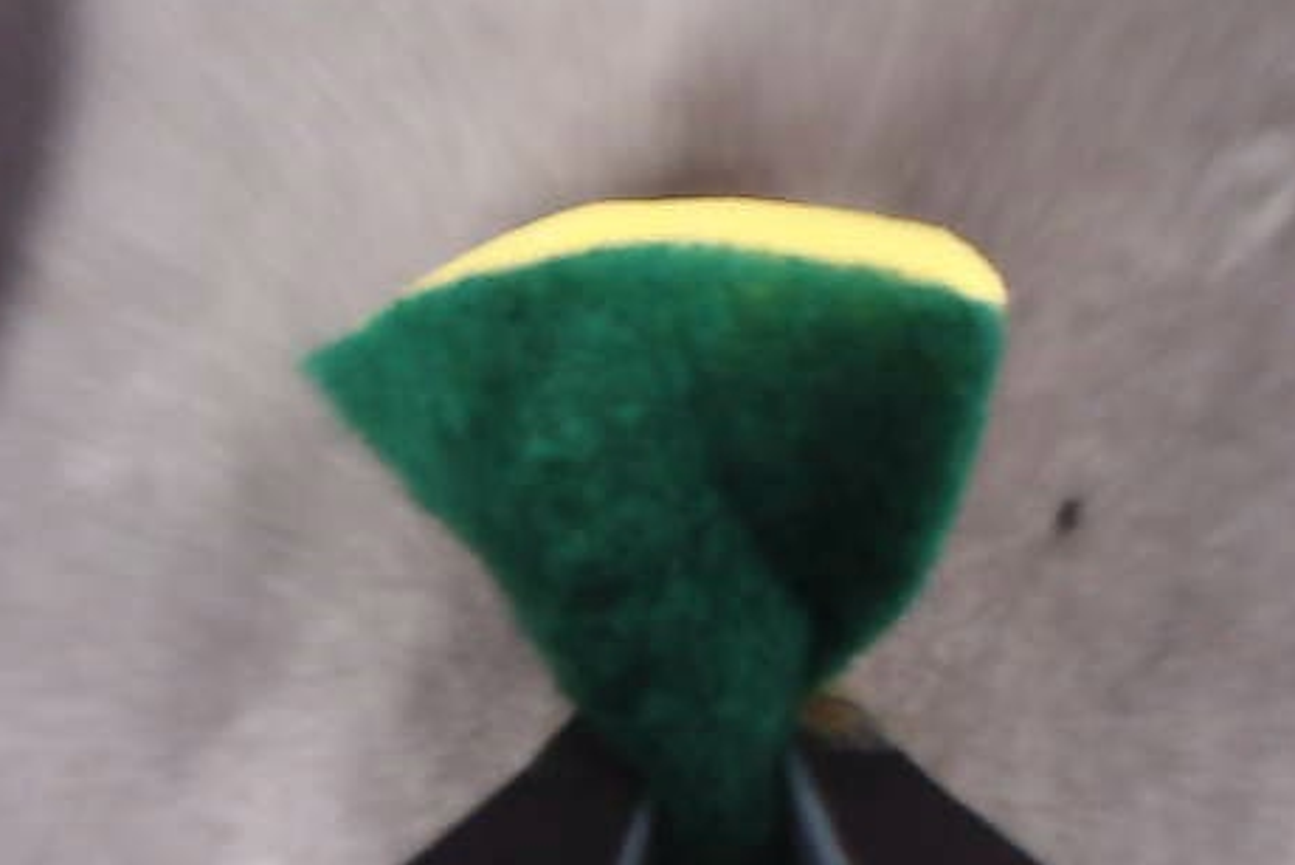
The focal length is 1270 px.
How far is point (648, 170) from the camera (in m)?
0.143
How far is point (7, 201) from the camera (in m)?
0.142
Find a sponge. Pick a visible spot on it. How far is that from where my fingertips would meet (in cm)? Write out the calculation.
Where the fingertips would meet: pixel (716, 658), depth ≈ 13.4 cm
Sponge: pixel (691, 418), depth ≈ 10.1 cm
Forward = object depth − fingertip depth = 10.1 − 13.4 = -3.3 cm
Right of the fingertips ≈ -0.2 cm
Down from the fingertips ≈ -2.6 cm
Total distance = √(forward² + right² + down²) = √((-3.3)² + (-0.2)² + (-2.6)²) = 4.2 cm
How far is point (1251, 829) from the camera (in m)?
0.147
